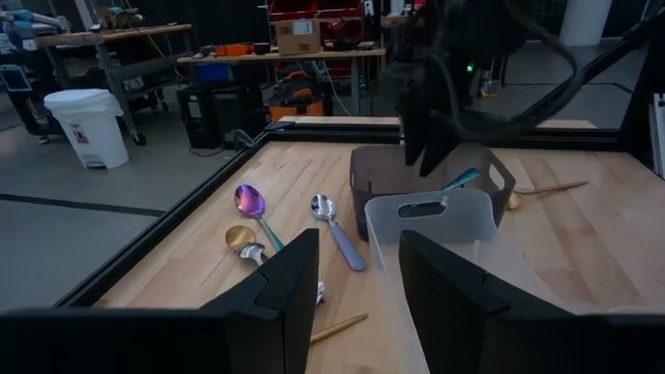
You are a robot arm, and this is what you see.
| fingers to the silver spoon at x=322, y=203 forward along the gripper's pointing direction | 368 mm |
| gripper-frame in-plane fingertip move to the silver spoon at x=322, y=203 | 29 mm left / 134 mm down |
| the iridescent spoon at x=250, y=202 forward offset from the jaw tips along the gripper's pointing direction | 373 mm |
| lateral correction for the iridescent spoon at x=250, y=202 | 138 mm left |
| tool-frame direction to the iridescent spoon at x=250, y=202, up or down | down |
